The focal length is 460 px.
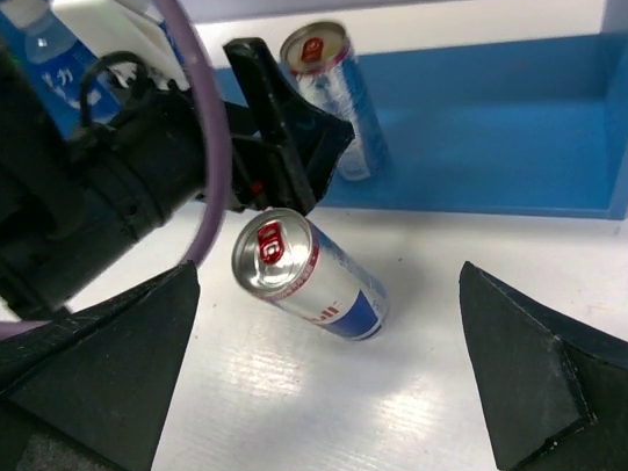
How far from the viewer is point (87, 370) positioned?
0.301 ft

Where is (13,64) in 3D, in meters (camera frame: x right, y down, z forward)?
(-0.107, -0.061, 0.167)

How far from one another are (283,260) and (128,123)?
106 millimetres

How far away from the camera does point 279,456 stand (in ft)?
1.09

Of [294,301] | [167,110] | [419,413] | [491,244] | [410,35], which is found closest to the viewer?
[167,110]

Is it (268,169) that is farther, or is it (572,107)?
(572,107)

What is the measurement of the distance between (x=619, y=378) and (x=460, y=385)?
0.883 feet

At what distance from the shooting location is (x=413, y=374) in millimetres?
325

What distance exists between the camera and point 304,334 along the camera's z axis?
1.219 ft

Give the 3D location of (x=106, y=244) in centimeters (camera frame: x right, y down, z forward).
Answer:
(-9.8, 0.4, 22.1)

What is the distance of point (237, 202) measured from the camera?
270 mm

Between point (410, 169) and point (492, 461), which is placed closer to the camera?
point (492, 461)

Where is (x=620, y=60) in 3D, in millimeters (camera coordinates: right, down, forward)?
(213, -122, 299)

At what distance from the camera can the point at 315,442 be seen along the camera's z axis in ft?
1.07

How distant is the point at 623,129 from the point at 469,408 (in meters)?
0.21

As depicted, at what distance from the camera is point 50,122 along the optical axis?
0.609 feet

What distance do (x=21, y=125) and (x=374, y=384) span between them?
265 mm

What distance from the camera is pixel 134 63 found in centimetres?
22.2

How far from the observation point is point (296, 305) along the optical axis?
267 mm

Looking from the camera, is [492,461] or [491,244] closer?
[492,461]

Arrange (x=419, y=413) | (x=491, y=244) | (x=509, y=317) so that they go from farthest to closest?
(x=491, y=244) → (x=419, y=413) → (x=509, y=317)

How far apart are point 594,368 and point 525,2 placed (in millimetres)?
516

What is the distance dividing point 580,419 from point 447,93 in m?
0.41
